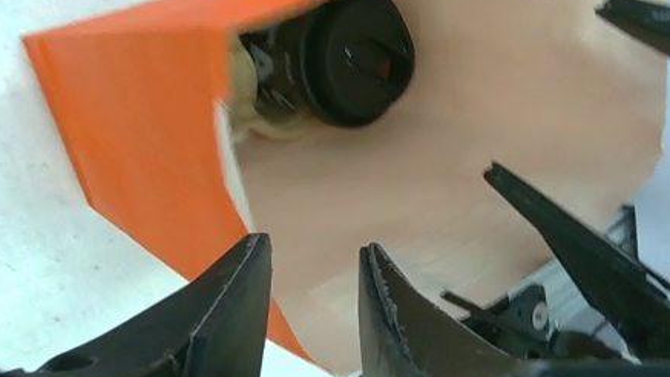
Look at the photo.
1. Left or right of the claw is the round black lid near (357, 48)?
Right
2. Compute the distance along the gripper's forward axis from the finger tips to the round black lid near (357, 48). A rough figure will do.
Approximately 8 in
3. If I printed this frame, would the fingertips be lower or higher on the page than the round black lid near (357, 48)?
Lower
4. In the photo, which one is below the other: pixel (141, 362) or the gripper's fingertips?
Pixel (141, 362)
